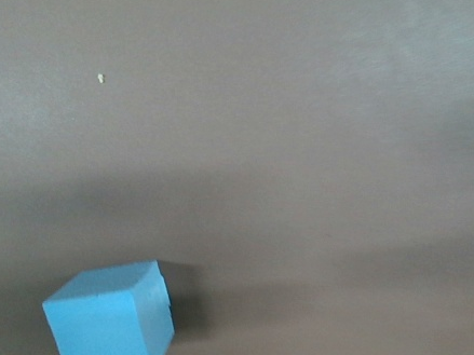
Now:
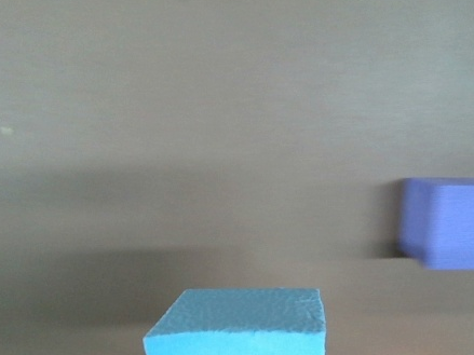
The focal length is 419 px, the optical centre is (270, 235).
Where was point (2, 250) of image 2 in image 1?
[111, 217]
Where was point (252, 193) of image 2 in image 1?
[386, 119]
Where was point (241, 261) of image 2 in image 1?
[377, 201]
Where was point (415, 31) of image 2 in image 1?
out of view
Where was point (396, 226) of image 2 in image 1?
out of view
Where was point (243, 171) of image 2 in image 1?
[375, 92]
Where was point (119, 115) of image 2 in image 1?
[228, 44]
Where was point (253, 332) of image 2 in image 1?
moved
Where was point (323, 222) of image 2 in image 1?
[471, 144]
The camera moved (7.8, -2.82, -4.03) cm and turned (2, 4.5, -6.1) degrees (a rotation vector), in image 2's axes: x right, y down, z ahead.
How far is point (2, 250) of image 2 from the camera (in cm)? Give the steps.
Match in image 1: (111, 217)
Lens distortion: small
Corrected for the turn = (111, 217) rotated by (-2, -4.5, 6.1) degrees = (75, 212)
Shift in x = 75 − 2 = 73 px
Pixels from centre = 75 − 270 = -195 px
Depth = (focal length × move right − pixels from centre × move ahead) / shift = (419 × 7.8 − (-195) × (-4.03)) / 73 = (3268.2 − 785.85) / 73 = 2482.35 / 73 = 34.0 cm
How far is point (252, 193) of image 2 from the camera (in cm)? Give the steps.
Match in image 1: (386, 119)
Lens distortion: small
Corrected for the turn = (386, 119) rotated by (-2, -4.5, 6.1) degrees = (361, 148)
Shift in x = 361 − 252 = 109 px
Pixels from centre = 361 − 270 = 91 px
Depth = (focal length × move right − pixels from centre × move ahead) / shift = (419 × 7.8 − 91 × (-4.03)) / 109 = (3268.2 − (-366.73)) / 109 = 3634.93 / 109 = 33.3 cm
